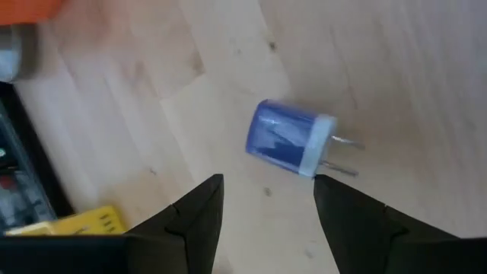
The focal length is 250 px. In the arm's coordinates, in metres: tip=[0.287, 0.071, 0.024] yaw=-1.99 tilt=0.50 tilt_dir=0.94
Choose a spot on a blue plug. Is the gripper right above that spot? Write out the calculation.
Blue plug: pixel (293, 148)
Where the gripper would land: (292, 161)
Error right in the picture ~ 0.010 m
Error up in the picture ~ 0.017 m
Picture right, in the arm's axes = (cos(yaw), sin(yaw)) = (cos(-1.99), sin(-1.99)) = (-0.407, -0.913)
Picture up, in the arm's axes = (-sin(yaw), cos(yaw)) = (0.913, -0.407)
Move = error right * picture right + error up * picture up = 0.010 * (-0.407, -0.913) + 0.017 * (0.913, -0.407) = (0.011, -0.016) m
New position = tip + move = (0.287, 0.071) + (0.011, -0.016) = (0.298, 0.055) m
Distance to move = sqrt(0.011**2 + (-0.016)**2) = 0.019 m
Lined up (within 0.02 m)? 0.019 < 0.02, so yes
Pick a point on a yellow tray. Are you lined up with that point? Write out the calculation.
Yellow tray: pixel (90, 221)
Where the gripper would land: (292, 161)
Error right in the picture ~ -0.177 m
Error up in the picture ~ -0.080 m
Picture right, in the arm's axes = (cos(yaw), sin(yaw)) = (cos(-1.99), sin(-1.99)) = (-0.407, -0.913)
Picture up, in the arm's axes = (-sin(yaw), cos(yaw)) = (0.913, -0.407)
Move = error right * picture right + error up * picture up = -0.177 * (-0.407, -0.913) + (-0.080) * (0.913, -0.407) = (-0.001, 0.194) m
New position = tip + move = (0.287, 0.071) + (-0.001, 0.194) = (0.286, 0.265) m
Distance to move = sqrt((-0.001)**2 + 0.194**2) = 0.194 m
Lined up (within 0.02 m)? 0.194 >= 0.02, so no
